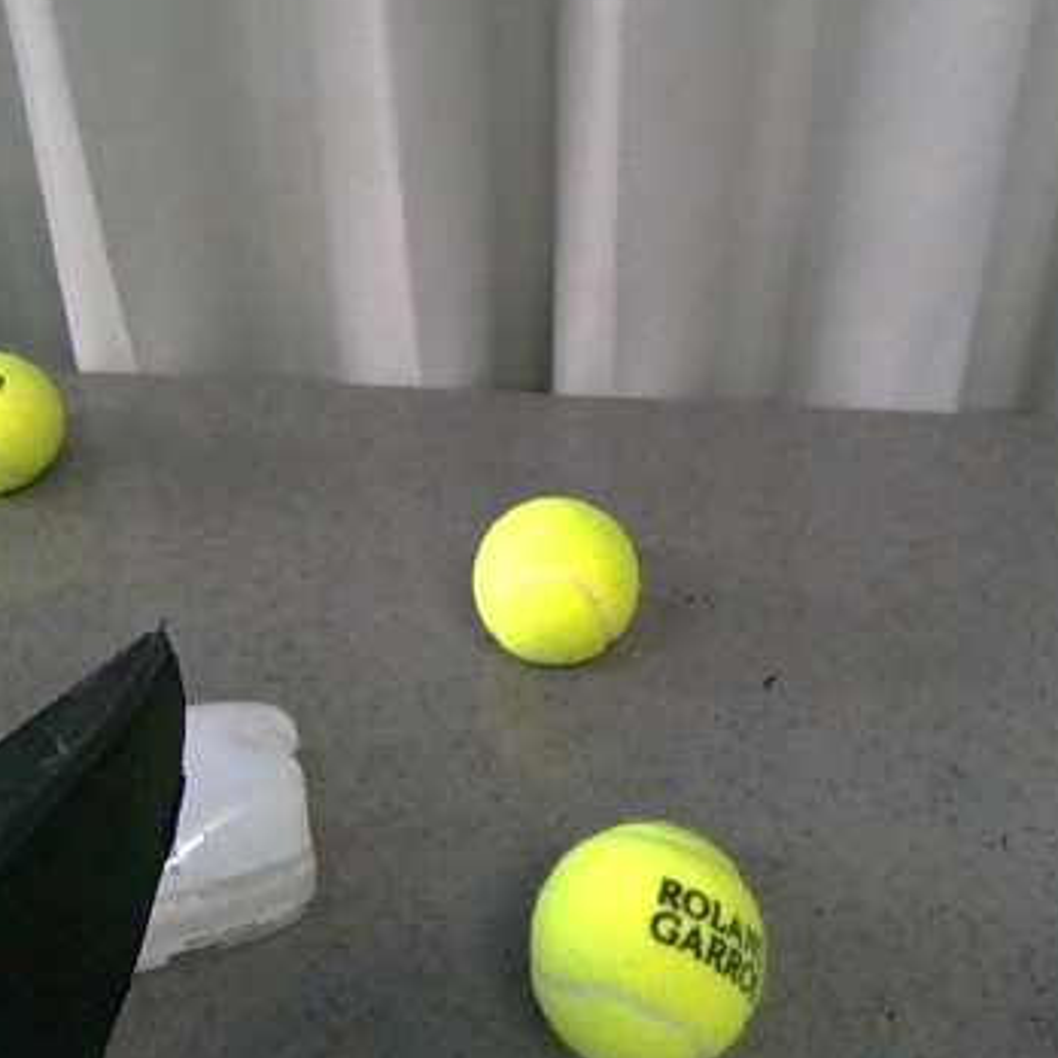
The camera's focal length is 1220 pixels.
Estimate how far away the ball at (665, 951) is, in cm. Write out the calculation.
Actual size ≈ 6.7 cm
Edge pixels: (530, 951), (767, 951)
Apparent size = 767 − 530 = 237 px
Distance from the camera = focal length × actual size ÷ apparent size = 1220 × 6.7 ÷ 237 = 34.5 cm
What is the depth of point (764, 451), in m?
0.65
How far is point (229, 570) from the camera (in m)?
0.55
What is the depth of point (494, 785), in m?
0.45
